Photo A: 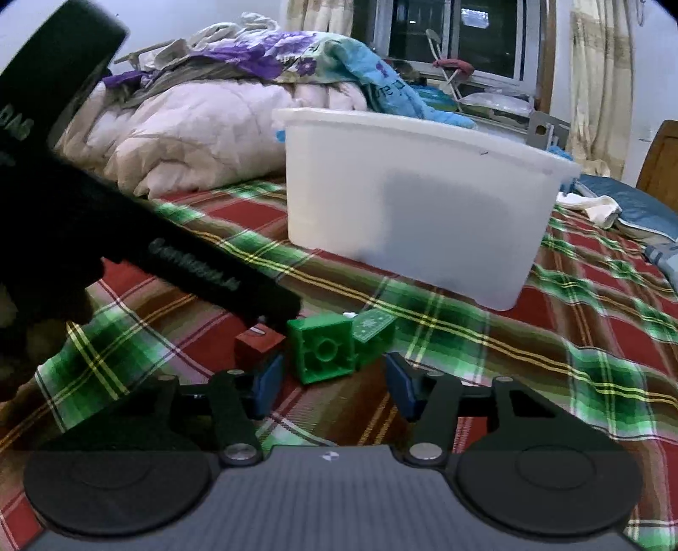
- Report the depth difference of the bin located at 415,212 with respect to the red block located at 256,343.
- 8.8 centimetres
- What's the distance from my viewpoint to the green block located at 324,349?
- 16.4 centimetres
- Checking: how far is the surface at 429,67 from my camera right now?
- 211.7 centimetres
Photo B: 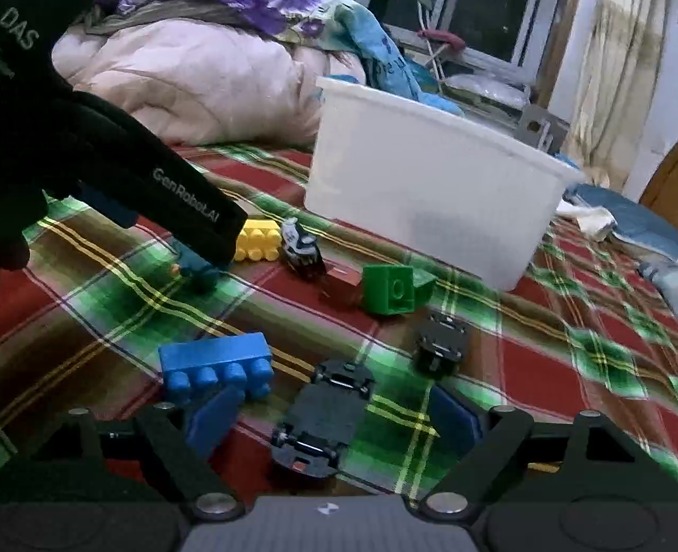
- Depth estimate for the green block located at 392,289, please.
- 24.9 centimetres
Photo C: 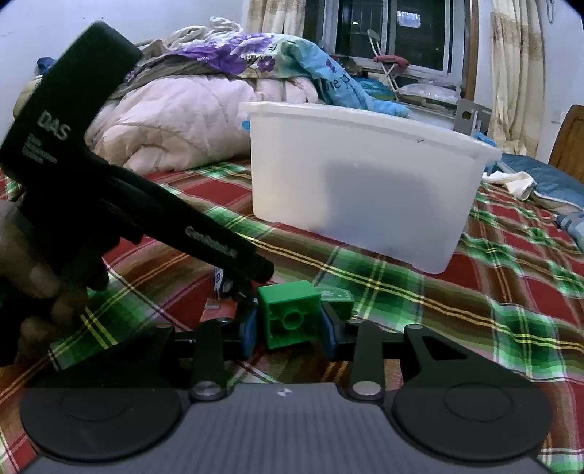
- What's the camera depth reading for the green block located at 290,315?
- 13.0 centimetres
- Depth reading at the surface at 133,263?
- 22.0 centimetres
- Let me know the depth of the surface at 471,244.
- 31.3 centimetres
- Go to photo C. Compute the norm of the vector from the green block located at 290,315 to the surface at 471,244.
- 31.1 centimetres
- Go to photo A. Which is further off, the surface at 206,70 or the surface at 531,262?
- The surface at 206,70
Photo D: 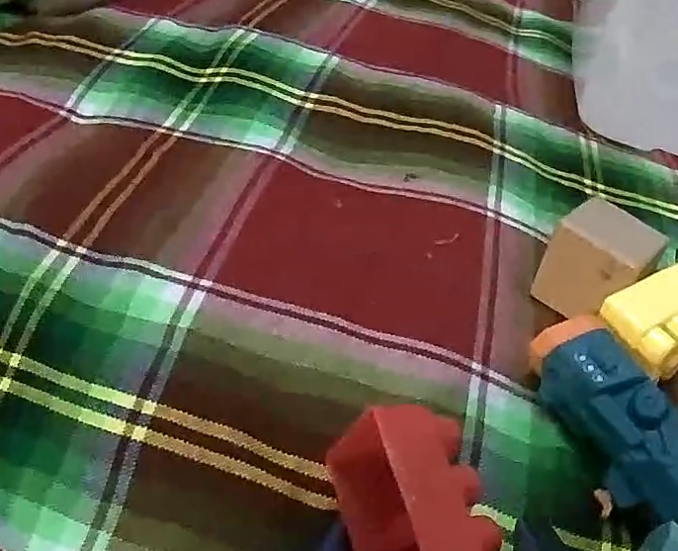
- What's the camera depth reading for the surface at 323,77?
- 31.2 centimetres
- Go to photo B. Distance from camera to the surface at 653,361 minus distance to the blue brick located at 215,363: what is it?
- 16.7 centimetres
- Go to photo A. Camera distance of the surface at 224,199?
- 42.5 centimetres
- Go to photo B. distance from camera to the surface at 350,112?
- 35.5 centimetres
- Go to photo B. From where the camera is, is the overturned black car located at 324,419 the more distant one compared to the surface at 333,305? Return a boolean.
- False
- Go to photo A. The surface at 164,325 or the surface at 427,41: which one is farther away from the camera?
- The surface at 427,41
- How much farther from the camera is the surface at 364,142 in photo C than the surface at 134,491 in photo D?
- 6.9 centimetres
